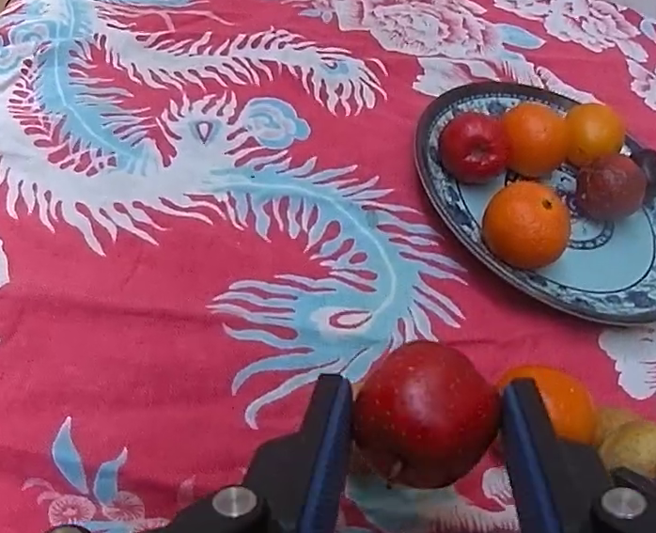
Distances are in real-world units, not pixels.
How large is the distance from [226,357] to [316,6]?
0.232m

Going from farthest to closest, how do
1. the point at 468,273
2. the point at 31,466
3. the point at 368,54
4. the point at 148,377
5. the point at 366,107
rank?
1. the point at 368,54
2. the point at 366,107
3. the point at 468,273
4. the point at 148,377
5. the point at 31,466

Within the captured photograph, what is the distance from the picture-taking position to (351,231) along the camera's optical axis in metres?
0.217

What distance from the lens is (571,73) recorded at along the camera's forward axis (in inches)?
13.41

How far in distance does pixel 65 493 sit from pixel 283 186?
138mm

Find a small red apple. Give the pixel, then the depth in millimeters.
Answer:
[475, 146], 224 millimeters

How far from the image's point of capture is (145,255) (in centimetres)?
19.4

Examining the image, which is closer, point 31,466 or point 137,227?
point 31,466

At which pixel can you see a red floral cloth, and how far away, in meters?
[87,205], 0.203 meters

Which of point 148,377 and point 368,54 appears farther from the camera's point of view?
point 368,54

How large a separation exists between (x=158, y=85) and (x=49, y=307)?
123mm

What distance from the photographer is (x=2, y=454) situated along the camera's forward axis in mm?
142

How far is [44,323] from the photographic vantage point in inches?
6.70

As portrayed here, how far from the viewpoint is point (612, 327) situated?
0.208 meters

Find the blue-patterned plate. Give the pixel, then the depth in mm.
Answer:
[643, 274], 228 mm

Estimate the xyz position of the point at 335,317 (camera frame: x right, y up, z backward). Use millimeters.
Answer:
(2, -17, -192)

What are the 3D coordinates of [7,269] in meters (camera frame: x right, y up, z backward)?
(-0.113, -0.002, -0.179)

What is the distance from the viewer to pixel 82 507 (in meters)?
0.138

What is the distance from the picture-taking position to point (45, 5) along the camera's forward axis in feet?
0.915

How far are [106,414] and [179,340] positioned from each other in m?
0.033
